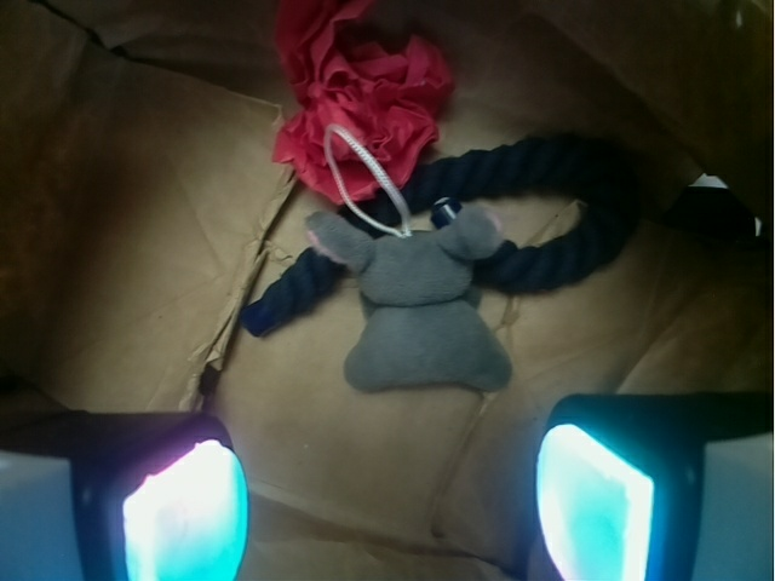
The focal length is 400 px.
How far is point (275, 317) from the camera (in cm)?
15.6
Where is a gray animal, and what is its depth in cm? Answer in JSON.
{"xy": [426, 335], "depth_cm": 13.2}
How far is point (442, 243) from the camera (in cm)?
12.1
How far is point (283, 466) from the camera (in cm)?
16.6
